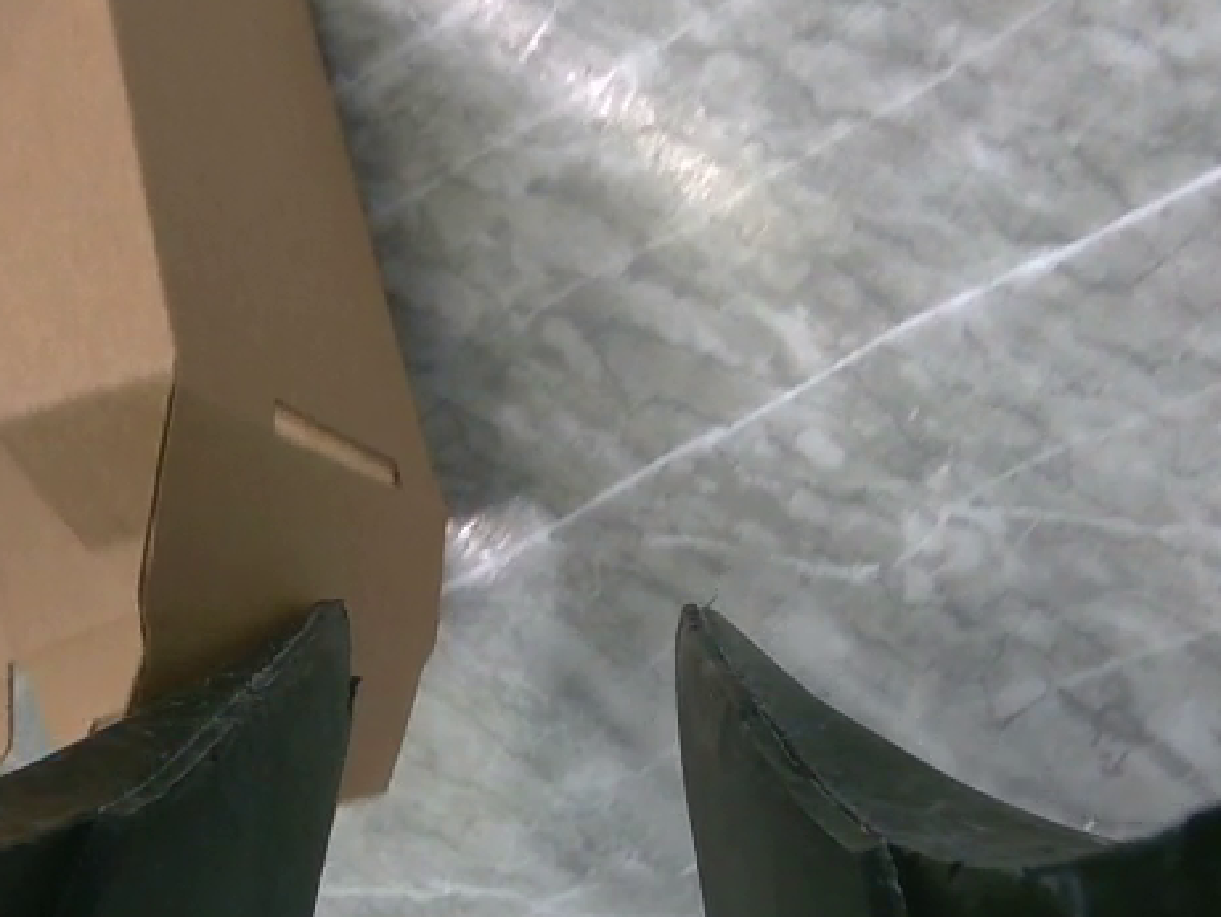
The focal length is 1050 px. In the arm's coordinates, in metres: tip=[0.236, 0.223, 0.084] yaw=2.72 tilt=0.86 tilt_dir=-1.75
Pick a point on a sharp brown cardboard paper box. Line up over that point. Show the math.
Sharp brown cardboard paper box: pixel (152, 446)
Where the gripper would land: (619, 573)
Error right in the picture ~ -0.029 m
Error up in the picture ~ 0.026 m
Picture right, in the arm's axes = (cos(yaw), sin(yaw)) = (cos(2.72), sin(2.72)) = (-0.912, 0.409)
Picture up, in the arm's axes = (-sin(yaw), cos(yaw)) = (-0.409, -0.912)
Move = error right * picture right + error up * picture up = -0.029 * (-0.912, 0.409) + 0.026 * (-0.409, -0.912) = (0.016, -0.036) m
Target = tip + move = (0.236, 0.223) + (0.016, -0.036) = (0.252, 0.187) m
Distance to move = sqrt(0.016**2 + (-0.036)**2) = 0.039 m
Lined up to begin with (within 0.02 m)? 0.039 >= 0.02, so no
